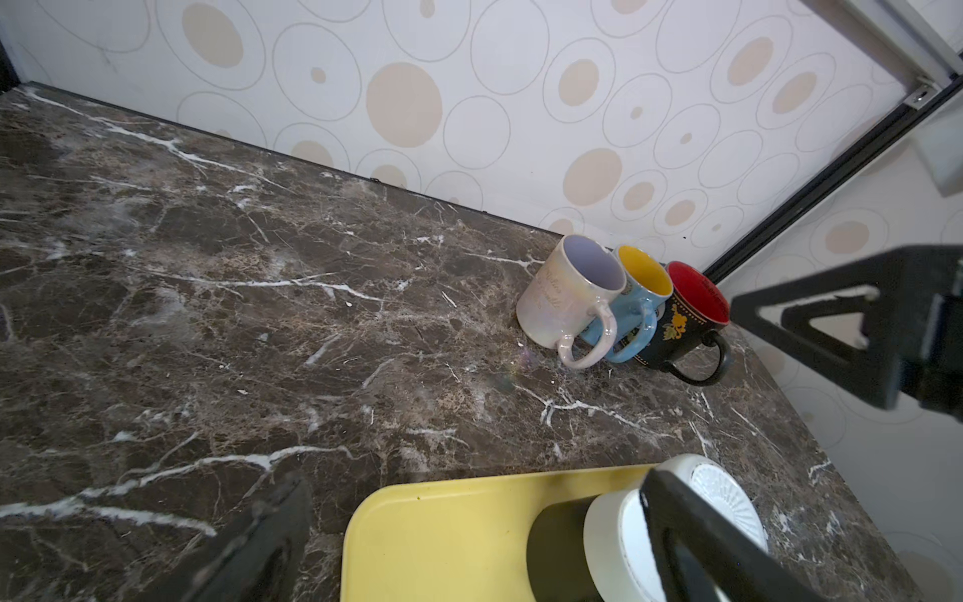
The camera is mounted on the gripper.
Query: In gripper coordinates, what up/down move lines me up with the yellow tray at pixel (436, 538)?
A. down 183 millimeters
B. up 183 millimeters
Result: A
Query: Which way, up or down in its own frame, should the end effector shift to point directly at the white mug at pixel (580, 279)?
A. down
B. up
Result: A
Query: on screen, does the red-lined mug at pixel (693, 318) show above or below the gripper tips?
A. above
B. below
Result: A
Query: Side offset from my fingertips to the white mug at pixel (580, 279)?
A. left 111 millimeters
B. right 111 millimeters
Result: B
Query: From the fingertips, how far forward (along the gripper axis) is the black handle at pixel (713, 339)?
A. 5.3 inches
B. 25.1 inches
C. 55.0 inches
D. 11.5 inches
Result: D
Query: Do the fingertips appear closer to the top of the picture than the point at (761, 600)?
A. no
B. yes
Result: B
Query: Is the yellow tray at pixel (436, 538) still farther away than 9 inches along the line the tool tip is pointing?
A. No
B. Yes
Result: A
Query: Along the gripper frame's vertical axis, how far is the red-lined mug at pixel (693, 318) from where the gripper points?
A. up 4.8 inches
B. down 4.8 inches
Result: B
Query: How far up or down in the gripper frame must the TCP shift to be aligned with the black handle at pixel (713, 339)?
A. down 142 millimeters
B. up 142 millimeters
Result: A
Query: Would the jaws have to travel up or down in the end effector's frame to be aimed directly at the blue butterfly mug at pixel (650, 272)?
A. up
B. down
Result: B
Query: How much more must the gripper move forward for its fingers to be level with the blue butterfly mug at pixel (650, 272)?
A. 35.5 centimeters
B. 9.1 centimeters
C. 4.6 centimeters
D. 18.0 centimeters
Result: A
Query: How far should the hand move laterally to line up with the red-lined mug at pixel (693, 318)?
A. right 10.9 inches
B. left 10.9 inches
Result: A
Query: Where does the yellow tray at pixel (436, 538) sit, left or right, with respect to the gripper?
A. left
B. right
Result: A
